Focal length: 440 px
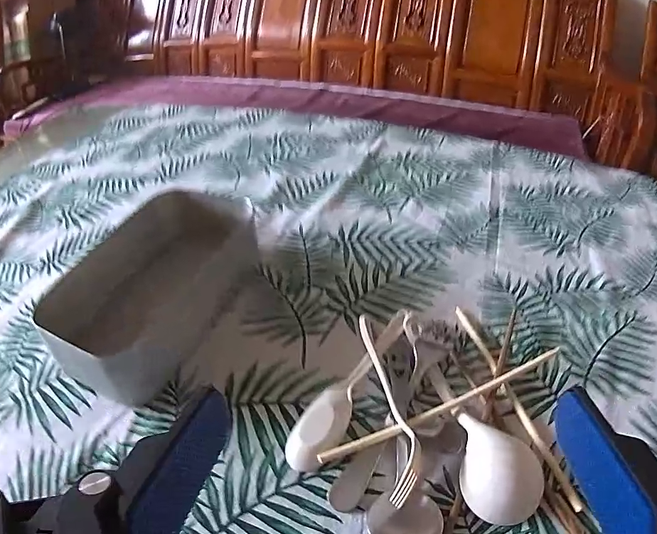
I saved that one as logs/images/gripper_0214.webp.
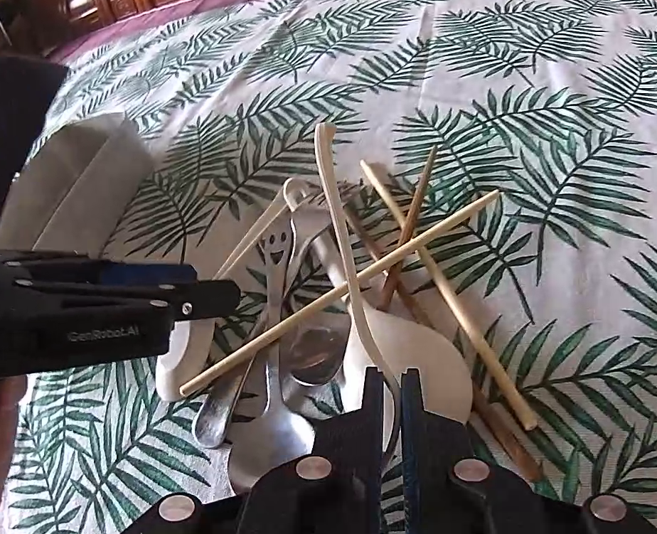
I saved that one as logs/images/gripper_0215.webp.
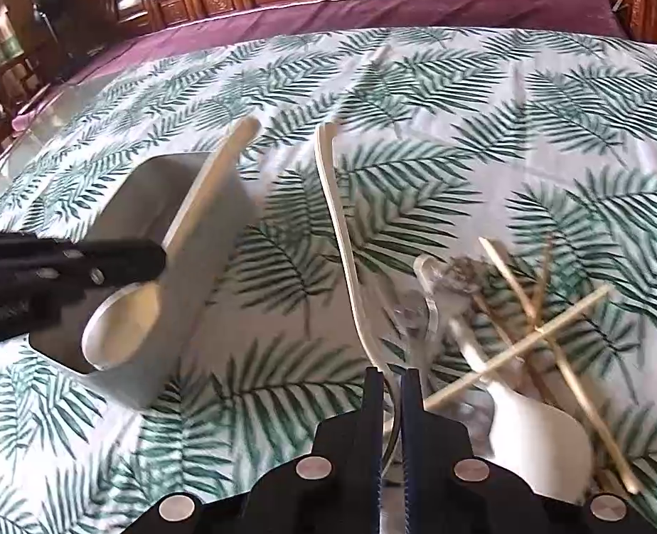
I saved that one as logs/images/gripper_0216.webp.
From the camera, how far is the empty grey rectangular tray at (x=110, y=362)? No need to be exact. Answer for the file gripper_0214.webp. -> 255 mm or so.
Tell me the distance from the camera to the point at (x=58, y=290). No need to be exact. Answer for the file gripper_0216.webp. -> About 125 mm.
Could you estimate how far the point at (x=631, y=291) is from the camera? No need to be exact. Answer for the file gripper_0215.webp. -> I'd estimate 179 mm.
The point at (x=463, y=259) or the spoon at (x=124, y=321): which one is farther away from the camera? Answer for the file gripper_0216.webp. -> The farther one is the point at (x=463, y=259).
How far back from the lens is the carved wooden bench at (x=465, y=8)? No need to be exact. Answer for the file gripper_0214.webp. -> 1075 mm.
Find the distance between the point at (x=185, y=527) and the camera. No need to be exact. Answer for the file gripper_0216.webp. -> It's about 64 mm away.
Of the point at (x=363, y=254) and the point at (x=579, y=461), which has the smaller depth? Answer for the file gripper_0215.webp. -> The point at (x=579, y=461) is closest.
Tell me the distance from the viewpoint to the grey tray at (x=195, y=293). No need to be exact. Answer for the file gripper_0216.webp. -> Close to 307 mm.
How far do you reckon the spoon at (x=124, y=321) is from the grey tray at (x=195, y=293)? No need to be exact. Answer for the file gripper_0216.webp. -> approx 127 mm
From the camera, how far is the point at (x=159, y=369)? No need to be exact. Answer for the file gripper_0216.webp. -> 275 mm or so.
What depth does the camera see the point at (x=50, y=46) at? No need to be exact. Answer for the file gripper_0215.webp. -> It's roughly 1504 mm from the lens.
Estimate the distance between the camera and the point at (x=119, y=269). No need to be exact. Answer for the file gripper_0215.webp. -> 215 mm.
